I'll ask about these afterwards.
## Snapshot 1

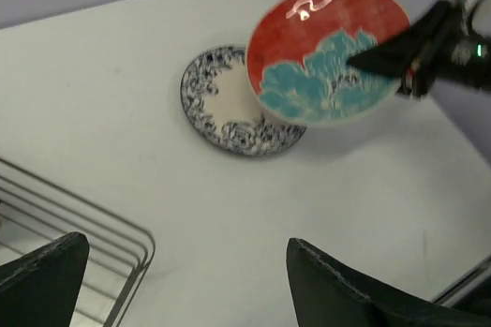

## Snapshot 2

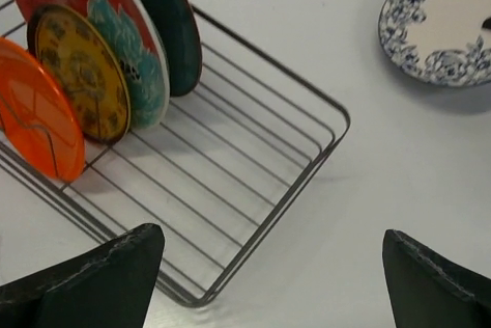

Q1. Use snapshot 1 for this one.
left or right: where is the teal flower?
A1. Right.

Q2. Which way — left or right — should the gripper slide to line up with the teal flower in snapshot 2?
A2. Left.

